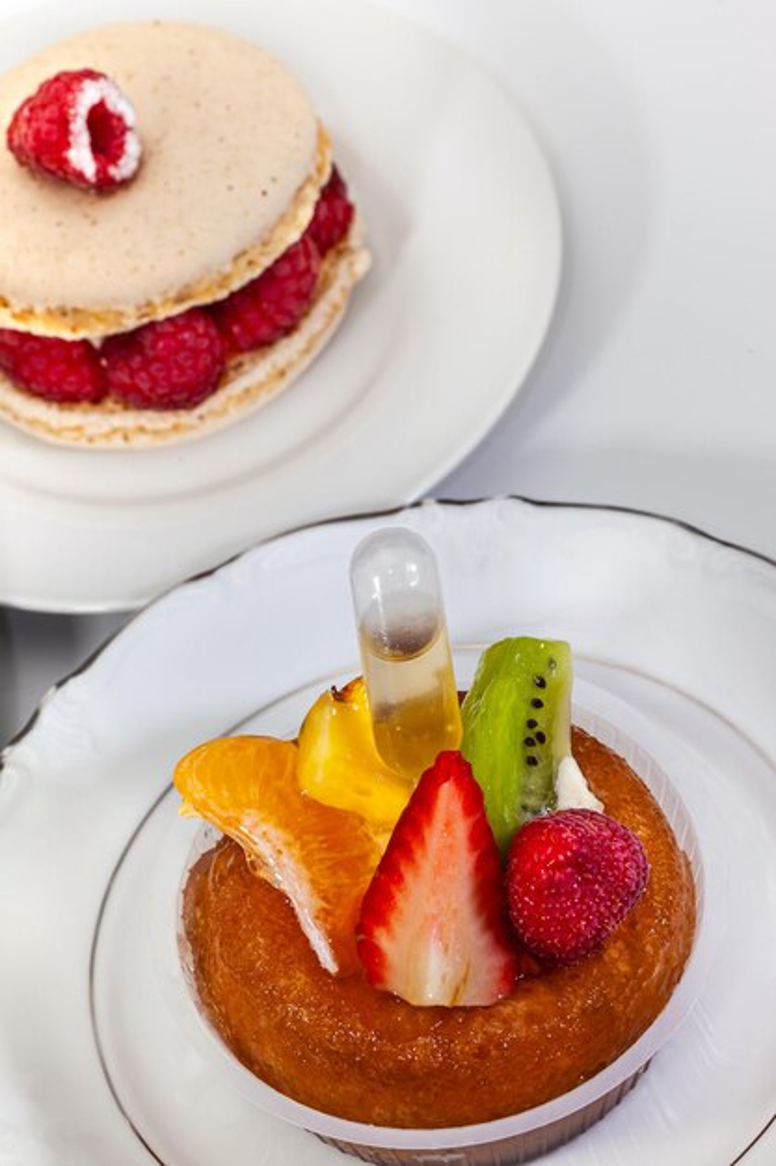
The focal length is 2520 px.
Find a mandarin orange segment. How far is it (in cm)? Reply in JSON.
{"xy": [285, 835], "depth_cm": 39.6}
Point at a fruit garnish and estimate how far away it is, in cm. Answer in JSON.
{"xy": [440, 898], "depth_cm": 37.6}
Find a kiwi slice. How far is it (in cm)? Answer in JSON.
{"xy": [518, 729], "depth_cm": 39.6}
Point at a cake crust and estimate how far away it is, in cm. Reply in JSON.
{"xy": [434, 1043], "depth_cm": 38.7}
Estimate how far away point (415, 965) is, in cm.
38.1
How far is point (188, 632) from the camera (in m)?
0.477
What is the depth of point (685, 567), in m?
0.463
